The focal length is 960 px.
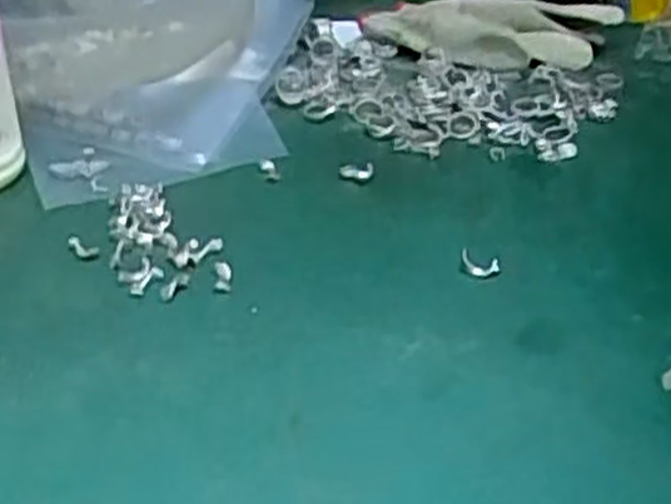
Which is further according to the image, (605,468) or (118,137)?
(118,137)

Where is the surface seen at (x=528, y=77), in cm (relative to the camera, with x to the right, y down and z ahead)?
(14.8, -13.4, 71.8)

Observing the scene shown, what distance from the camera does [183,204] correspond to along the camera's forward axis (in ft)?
1.828

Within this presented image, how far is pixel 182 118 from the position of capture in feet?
2.053

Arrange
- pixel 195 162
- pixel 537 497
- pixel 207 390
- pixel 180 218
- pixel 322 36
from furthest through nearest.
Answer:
1. pixel 322 36
2. pixel 195 162
3. pixel 180 218
4. pixel 207 390
5. pixel 537 497

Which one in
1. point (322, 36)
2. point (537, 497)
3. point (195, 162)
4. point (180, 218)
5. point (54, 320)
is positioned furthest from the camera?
point (322, 36)

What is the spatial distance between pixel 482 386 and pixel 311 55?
1.214ft

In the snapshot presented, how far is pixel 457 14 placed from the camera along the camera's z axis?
0.745 meters

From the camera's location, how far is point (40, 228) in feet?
1.794

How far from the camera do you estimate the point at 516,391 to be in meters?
0.437

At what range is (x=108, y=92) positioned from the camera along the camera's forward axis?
63.5cm

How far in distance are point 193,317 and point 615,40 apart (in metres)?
0.464

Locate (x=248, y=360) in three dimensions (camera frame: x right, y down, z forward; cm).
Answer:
(-4.0, 5.1, 45.9)

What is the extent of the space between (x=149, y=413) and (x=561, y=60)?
459mm

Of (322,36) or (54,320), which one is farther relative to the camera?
(322,36)

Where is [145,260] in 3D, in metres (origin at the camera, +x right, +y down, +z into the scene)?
(-0.100, 0.004, 0.519)

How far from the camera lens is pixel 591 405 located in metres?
0.428

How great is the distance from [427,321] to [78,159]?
0.253 meters

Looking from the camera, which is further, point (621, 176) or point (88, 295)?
point (621, 176)

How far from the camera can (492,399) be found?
435 mm

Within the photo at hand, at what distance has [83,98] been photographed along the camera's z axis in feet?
2.087

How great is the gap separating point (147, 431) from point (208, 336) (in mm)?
65

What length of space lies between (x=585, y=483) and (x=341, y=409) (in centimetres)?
11.1
